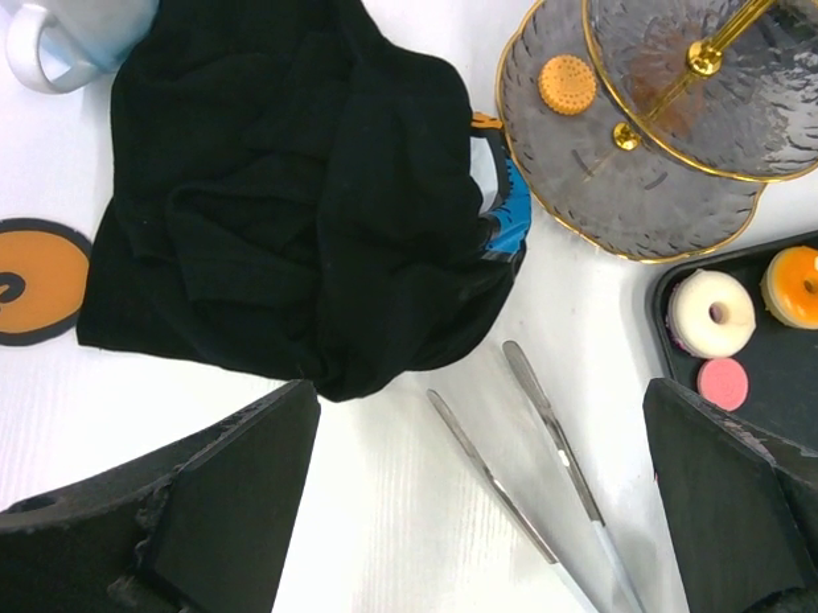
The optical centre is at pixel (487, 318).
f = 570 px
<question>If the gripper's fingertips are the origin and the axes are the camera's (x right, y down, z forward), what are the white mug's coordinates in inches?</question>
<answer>(-9.5, -7.6, 7.6)</answer>
